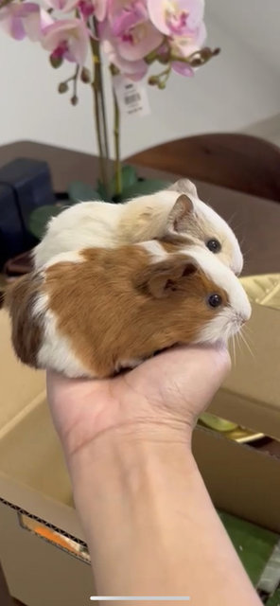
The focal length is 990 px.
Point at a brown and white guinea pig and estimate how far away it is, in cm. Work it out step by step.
Pixel: (121, 307)
Opposite edges: (11, 322), (242, 288)
Apparent size = √((242 - 11)² + (322 - 288)²) = 233 px
True size ≈ 11.8 cm
Distance = focal length · true size / apparent size = 990 · 11.8 / 233 = 50.1 cm
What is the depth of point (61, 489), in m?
0.566
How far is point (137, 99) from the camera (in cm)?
73.0
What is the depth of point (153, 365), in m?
0.514
